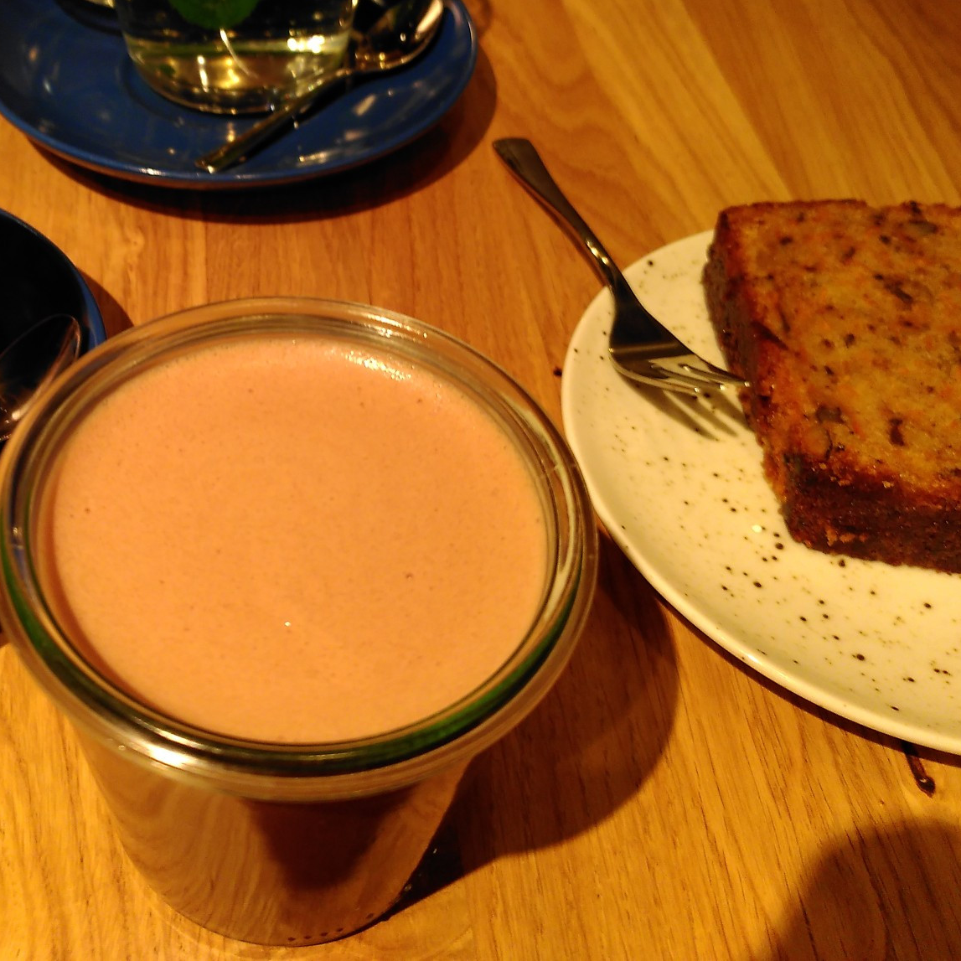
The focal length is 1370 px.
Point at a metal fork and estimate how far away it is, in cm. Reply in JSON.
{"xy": [629, 317], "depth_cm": 34.0}
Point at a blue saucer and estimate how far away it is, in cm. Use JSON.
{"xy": [162, 135], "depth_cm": 41.1}
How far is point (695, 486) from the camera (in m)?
0.311
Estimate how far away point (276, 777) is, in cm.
19.4
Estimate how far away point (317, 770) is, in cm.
19.4
